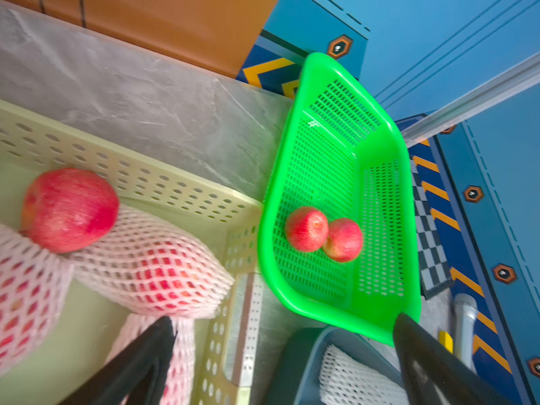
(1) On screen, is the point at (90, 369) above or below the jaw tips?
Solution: Below.
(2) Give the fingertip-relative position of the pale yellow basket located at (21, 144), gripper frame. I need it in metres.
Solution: left: 0.196, up: 0.046, forward: 0.105
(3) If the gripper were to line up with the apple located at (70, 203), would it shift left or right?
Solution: left
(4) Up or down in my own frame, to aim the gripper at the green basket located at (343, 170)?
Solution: down
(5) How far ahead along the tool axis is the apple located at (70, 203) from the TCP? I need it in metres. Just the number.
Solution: 0.082
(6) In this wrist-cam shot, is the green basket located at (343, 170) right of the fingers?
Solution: Yes.
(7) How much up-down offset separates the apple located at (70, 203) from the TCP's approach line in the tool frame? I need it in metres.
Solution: up: 0.012
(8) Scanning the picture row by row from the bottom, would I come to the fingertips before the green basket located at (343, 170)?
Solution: Yes.
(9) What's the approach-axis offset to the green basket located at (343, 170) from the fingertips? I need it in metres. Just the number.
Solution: 0.374
